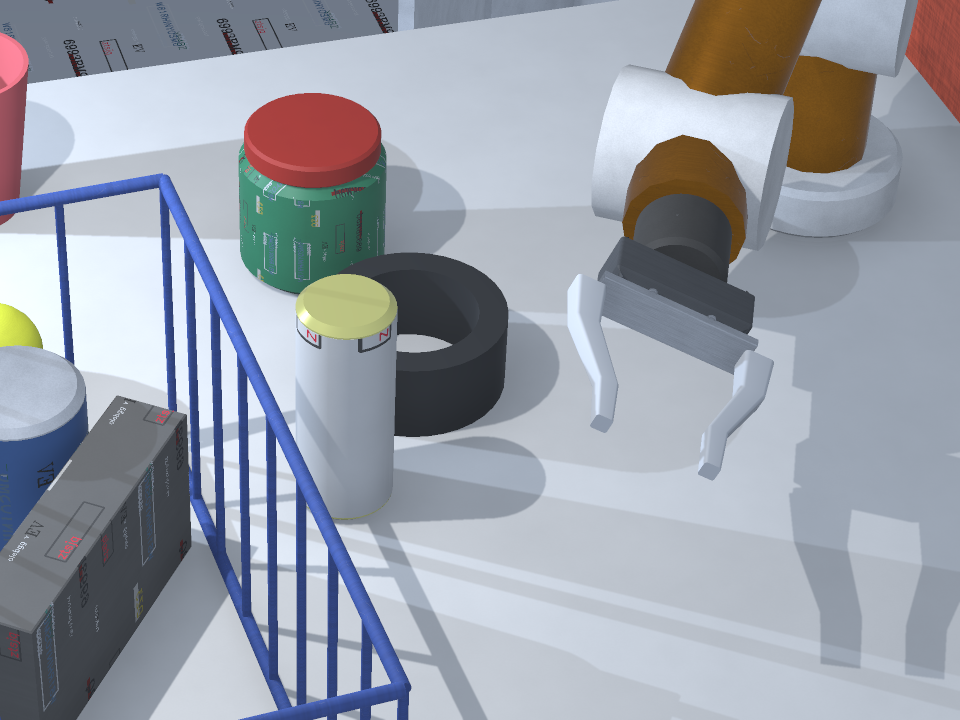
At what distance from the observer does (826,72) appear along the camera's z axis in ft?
5.44

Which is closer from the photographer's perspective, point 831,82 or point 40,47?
point 831,82

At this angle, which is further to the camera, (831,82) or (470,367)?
(831,82)

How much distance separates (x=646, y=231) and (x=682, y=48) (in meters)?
0.14

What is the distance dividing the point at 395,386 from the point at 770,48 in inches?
11.19

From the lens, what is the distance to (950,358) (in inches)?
63.97

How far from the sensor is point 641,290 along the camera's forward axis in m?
1.41

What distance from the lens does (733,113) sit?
1.50m

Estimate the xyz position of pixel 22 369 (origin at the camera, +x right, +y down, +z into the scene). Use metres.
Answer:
(-0.235, 0.005, 1.411)

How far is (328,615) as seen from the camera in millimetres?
1237

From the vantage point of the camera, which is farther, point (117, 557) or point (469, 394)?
point (469, 394)

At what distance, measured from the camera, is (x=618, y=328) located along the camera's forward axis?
1.63 meters

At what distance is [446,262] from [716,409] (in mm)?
178

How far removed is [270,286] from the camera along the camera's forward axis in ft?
5.42

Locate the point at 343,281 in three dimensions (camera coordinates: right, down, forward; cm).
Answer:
(-7.1, -4.1, 144.0)

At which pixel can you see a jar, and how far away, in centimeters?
(310, 189), 159.6 centimeters

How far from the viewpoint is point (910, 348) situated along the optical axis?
1.63 m

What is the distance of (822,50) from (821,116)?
0.05 meters
